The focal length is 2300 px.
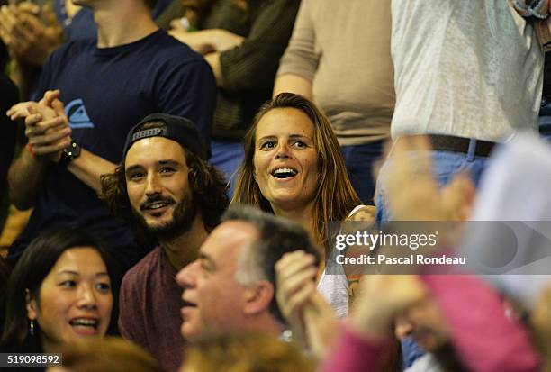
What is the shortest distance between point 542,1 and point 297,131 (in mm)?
1832

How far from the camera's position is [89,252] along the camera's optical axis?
766 cm

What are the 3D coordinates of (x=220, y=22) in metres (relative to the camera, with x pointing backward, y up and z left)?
(-9.80, 0.70, 0.24)

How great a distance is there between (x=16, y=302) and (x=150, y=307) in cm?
58

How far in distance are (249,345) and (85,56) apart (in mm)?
5377

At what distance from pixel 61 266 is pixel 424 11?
2.09m

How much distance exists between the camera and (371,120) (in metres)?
8.07

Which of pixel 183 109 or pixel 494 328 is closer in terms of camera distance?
pixel 494 328

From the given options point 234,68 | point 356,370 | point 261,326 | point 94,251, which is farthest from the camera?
point 234,68

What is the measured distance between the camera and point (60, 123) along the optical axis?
8492 millimetres

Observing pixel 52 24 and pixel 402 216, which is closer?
pixel 402 216

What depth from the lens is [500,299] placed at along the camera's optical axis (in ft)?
14.1

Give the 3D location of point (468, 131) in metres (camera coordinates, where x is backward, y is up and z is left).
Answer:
(-5.62, 0.13, -0.47)

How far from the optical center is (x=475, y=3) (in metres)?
5.77

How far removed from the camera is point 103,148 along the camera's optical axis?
28.8 ft

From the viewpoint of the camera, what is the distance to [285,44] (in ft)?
30.2

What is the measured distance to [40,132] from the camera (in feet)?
28.0

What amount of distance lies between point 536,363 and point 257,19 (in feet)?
17.8

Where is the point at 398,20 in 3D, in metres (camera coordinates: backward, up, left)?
(-5.96, 0.43, -0.32)

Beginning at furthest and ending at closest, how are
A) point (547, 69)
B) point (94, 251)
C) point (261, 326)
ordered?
point (94, 251)
point (547, 69)
point (261, 326)

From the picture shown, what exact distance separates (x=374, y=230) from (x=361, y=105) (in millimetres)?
1879

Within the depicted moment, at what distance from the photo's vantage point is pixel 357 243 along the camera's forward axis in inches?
251

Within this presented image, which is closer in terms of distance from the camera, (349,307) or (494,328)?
(494,328)
